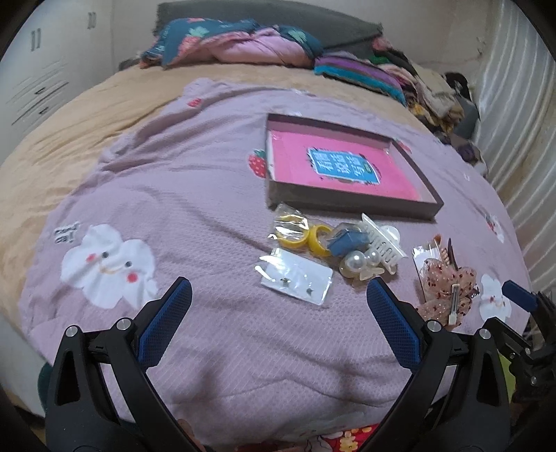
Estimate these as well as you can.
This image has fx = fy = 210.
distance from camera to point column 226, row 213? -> ~24.6 cm
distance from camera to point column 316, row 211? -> ~27.5 cm
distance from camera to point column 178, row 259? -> ~20.2 cm
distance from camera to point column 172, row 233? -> ~21.7 cm
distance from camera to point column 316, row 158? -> ~36.0 cm
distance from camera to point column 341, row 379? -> ~14.7 cm
